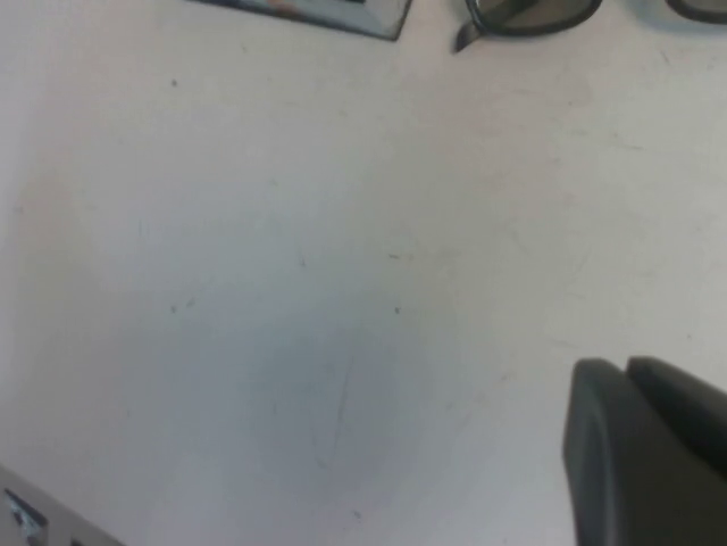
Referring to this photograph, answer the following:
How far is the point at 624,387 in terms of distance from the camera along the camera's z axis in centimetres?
10.1

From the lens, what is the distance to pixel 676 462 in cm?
7.9

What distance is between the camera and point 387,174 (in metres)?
0.343

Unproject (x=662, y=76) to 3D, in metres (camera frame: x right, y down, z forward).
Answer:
(0.128, -0.090, 0.295)

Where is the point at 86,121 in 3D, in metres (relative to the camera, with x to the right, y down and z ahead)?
(-0.174, -0.106, 0.442)

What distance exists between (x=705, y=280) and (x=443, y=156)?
128 mm

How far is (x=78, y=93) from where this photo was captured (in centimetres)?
44.8

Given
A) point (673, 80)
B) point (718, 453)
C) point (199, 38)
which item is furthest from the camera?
point (199, 38)

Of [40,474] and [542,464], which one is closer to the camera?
[542,464]

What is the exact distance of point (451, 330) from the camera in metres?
0.319

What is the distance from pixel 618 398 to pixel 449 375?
0.724 feet

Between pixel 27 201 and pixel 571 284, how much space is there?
35.2cm

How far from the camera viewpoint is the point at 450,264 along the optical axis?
0.324 meters

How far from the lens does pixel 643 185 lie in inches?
11.53

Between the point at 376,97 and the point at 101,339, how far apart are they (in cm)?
21.4

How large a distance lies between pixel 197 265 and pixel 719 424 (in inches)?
13.01

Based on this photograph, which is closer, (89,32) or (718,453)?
(718,453)

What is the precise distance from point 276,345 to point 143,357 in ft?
0.292

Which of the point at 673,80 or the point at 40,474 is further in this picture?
the point at 40,474

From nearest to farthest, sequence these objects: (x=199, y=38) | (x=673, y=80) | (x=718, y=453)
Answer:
(x=718, y=453) → (x=673, y=80) → (x=199, y=38)

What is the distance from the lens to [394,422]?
0.325 meters

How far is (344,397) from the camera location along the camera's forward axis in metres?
0.337

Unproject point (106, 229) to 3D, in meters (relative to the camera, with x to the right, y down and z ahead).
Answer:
(-0.155, -0.036, 0.421)
